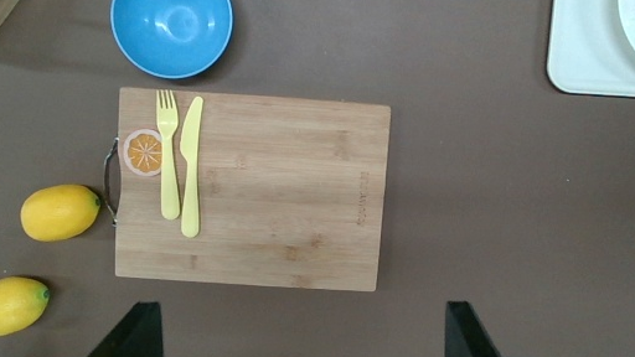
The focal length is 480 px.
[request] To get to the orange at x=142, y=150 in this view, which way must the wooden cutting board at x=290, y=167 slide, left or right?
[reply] left
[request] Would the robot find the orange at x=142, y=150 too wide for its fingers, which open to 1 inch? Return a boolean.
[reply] true
